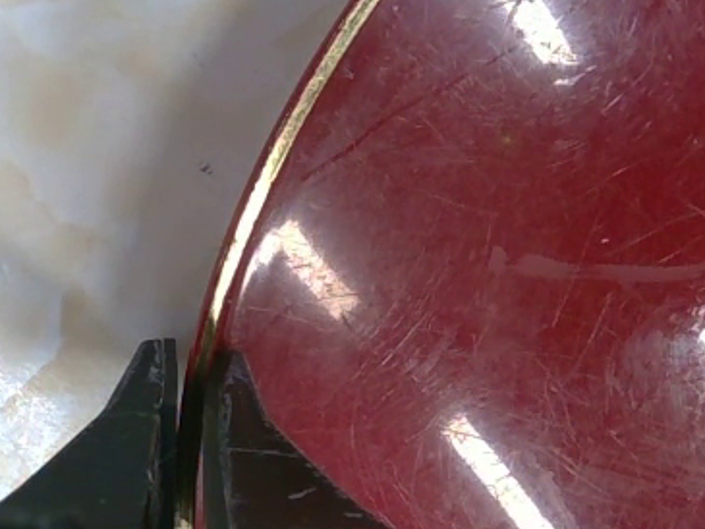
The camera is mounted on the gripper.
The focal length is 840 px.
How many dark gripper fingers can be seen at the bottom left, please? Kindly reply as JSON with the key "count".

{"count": 2}

Tell me the distance between the round red plate at (609, 186) and point (680, 375). Use cm. Round it. Format: JSON

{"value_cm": 5}

I wonder if point (657, 367) is further away from the camera than point (346, 352). Format: JSON

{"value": true}

Hey, which is nearer the camera, point (439, 394) or point (205, 402)? Format: JSON

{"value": "point (205, 402)"}

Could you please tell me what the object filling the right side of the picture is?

It is a glossy, scratched red piece of dishware with a curved rim, which looks like a plate.

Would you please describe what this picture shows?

A gripper with dark fingers holds the gold-coloured edge of a shiny, scratched red dish above a pale, marbled surface.

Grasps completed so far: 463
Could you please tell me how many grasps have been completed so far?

463 grasps

